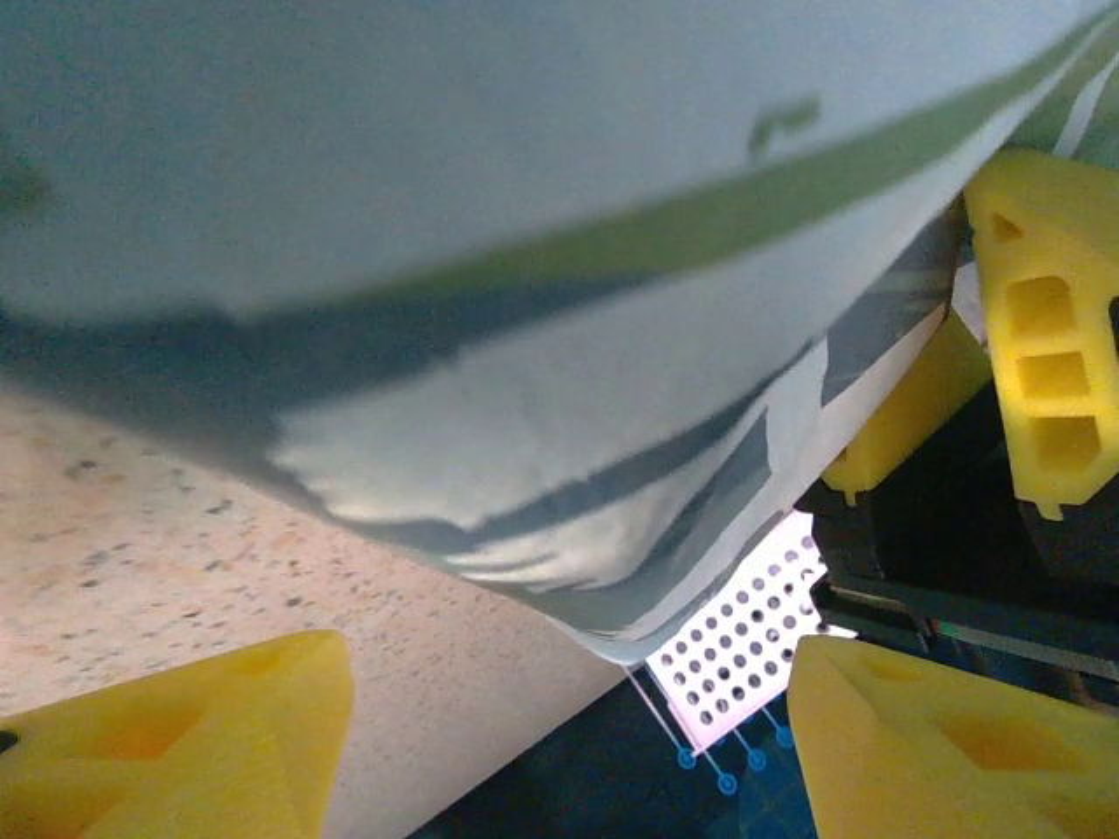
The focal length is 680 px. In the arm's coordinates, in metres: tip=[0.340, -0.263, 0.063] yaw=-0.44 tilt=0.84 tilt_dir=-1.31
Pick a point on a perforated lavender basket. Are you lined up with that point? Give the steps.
Perforated lavender basket: pixel (743, 638)
Spot straight below the gripper: (390, 403)
Offset right in the picture ~ 0.137 m
Offset up in the picture ~ -0.372 m
Picture right, in the arm's axes = (cos(yaw), sin(yaw)) = (cos(-0.44), sin(-0.44)) = (0.905, -0.426)
Picture up, in the arm's axes = (-sin(yaw), cos(yaw)) = (0.426, 0.905)
Move = offset right * picture right + offset up * picture up = 0.137 * (0.905, -0.426) + (-0.372) * (0.426, 0.905) = (-0.034, -0.395) m
Target = tip + move = (0.340, -0.263) + (-0.034, -0.395) = (0.306, -0.658) m
Distance to move = sqrt((-0.034)**2 + (-0.395)**2) = 0.396 m
Lined up (within 0.02 m)? 0.396 >= 0.02, so no
